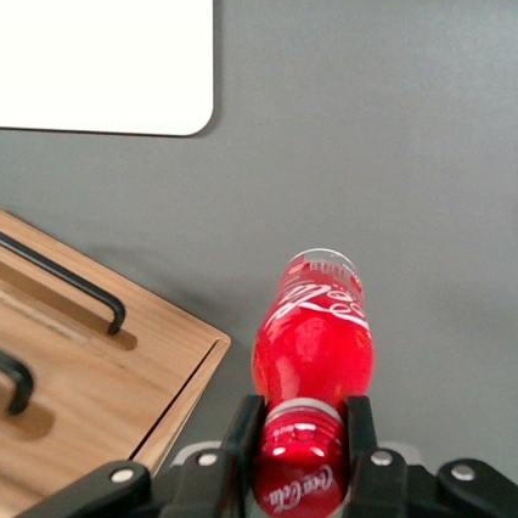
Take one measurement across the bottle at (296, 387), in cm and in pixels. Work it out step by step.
Physical span ≈ 4.0 cm
Edge pixels: (255, 387), (366, 387)
Span in pixels = 366 - 255 = 111 px
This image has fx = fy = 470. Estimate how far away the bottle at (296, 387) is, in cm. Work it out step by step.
Depth = focal length * physical span / span in pixels = 470 * 4.0 / 111 = 16.9 cm
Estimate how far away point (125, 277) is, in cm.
56.7
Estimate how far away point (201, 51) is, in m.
0.51
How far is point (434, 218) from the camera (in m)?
0.55
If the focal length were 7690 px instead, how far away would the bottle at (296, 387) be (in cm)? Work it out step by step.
Depth = focal length * physical span / span in pixels = 7690 * 4.0 / 111 = 277.1 cm
